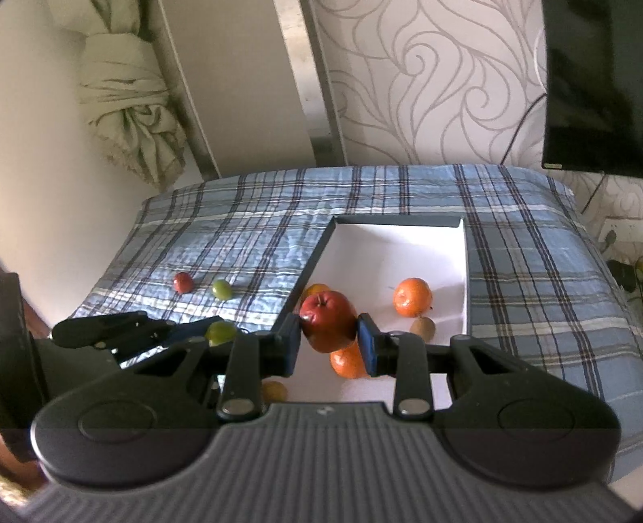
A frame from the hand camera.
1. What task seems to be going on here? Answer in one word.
Sorting
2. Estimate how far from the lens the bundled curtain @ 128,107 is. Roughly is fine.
538 millimetres
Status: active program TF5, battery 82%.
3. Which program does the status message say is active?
The active program is TF5.
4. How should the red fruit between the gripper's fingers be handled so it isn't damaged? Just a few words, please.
Grip gently to avoid bruising.
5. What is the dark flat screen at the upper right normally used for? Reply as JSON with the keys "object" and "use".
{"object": "flat screen", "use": "watching shows or displaying video"}
